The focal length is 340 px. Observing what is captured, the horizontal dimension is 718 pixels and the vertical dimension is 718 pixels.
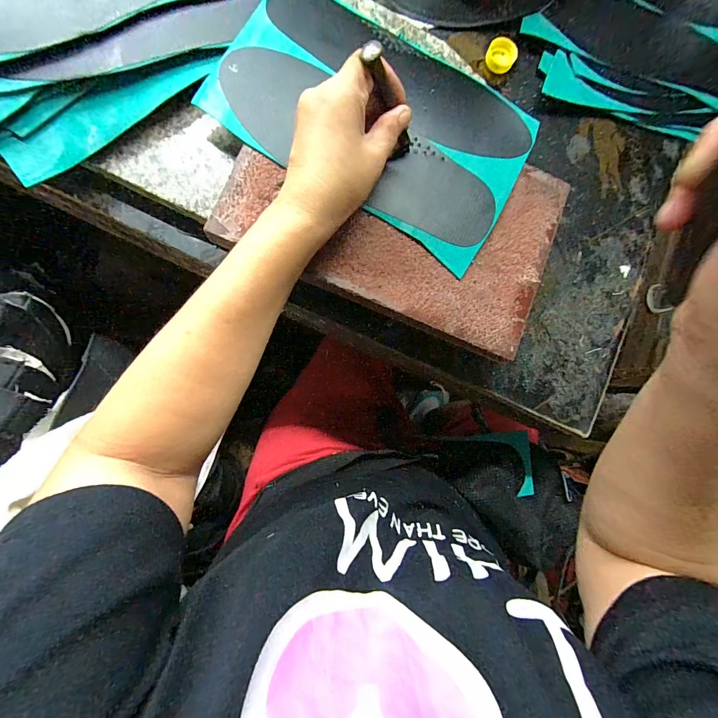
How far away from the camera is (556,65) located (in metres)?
0.375

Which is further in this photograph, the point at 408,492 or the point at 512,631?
the point at 408,492

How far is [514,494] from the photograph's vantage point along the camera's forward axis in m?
0.414

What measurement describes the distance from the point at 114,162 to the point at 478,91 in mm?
342

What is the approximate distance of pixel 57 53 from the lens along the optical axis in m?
0.267

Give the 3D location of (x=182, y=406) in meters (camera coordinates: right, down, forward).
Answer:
(-0.117, 0.032, 0.227)

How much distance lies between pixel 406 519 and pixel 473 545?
60 mm

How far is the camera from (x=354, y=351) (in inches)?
18.77

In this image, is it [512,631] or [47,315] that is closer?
[512,631]

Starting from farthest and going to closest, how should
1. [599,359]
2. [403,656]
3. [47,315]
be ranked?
[47,315] → [599,359] → [403,656]

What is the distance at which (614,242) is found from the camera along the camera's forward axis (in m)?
0.365

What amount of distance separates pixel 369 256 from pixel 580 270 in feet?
0.764

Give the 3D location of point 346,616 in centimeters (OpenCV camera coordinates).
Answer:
(-0.7, 15.1, 20.2)

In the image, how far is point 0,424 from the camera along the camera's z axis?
1.058 ft

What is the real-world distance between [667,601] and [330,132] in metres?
0.380

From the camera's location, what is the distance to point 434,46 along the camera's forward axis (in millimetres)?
342

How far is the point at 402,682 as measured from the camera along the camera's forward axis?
0.170 m

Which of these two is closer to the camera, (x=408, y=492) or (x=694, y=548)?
(x=694, y=548)

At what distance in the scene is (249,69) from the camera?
0.288 m

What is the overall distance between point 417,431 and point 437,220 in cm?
26.3

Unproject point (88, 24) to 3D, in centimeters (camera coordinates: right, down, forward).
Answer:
(-20.7, -25.5, 26.3)

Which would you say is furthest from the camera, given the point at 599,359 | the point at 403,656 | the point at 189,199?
the point at 599,359

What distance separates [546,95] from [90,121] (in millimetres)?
440
